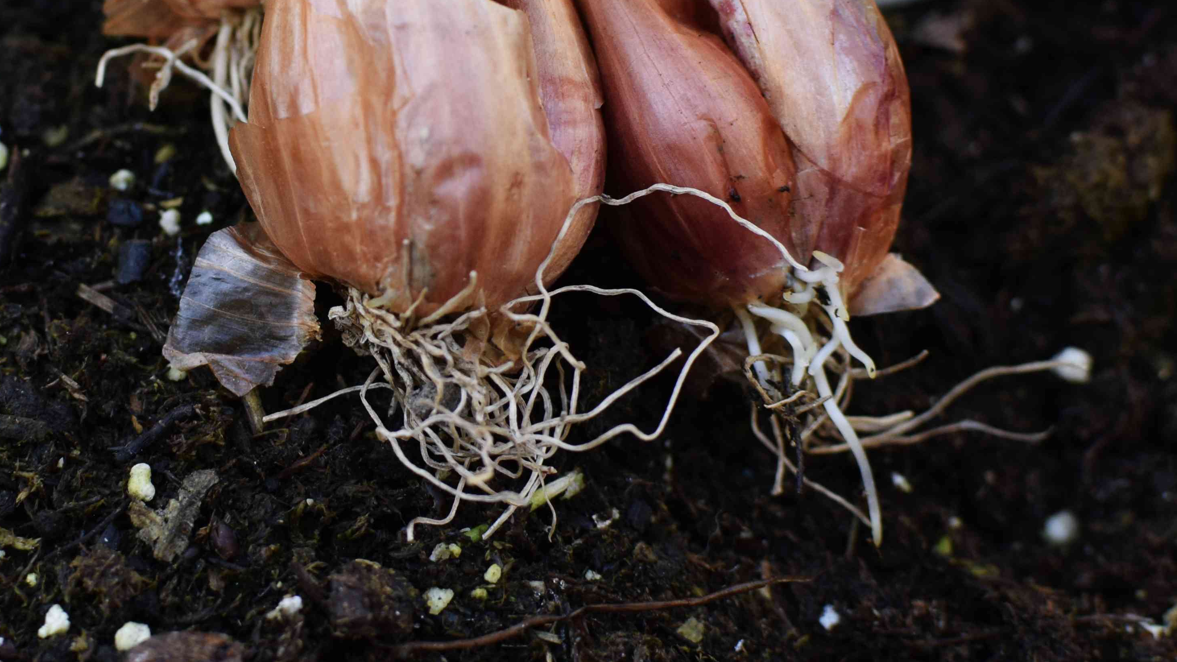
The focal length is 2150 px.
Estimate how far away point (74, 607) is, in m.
0.154
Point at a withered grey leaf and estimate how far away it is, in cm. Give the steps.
Location: (243, 311)
Edges: (226, 390), (259, 226)
Size in pixels = √((259 - 226)² + (390 - 226)²) = 167 px
Physical size ≈ 1.2 cm
Depth = focal length × physical size / size in pixels = 2150 × 1.2 / 167 = 15.4 cm
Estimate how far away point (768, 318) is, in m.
0.162
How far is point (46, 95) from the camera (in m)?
0.187
